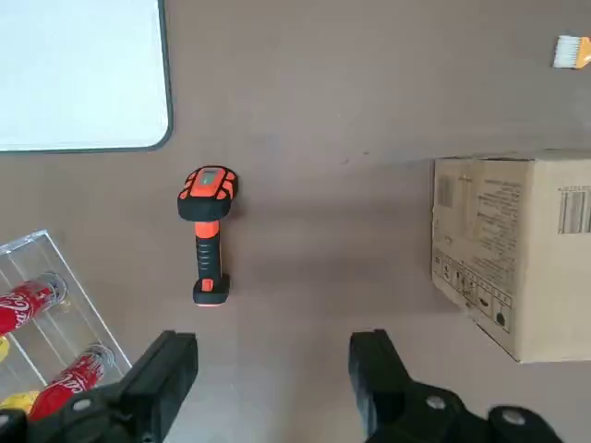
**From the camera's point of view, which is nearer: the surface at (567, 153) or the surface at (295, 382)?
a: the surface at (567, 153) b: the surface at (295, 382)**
a: the surface at (567, 153)

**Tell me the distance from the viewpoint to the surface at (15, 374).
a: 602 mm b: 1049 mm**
a: 602 mm

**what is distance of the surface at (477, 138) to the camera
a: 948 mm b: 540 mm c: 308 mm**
b: 540 mm

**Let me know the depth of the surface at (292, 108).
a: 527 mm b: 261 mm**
a: 527 mm

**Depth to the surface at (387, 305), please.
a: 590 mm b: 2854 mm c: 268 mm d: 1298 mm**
a: 590 mm

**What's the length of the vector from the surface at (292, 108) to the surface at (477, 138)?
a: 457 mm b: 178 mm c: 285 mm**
c: 285 mm

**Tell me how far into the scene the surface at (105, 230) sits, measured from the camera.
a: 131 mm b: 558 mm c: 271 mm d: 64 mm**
b: 558 mm

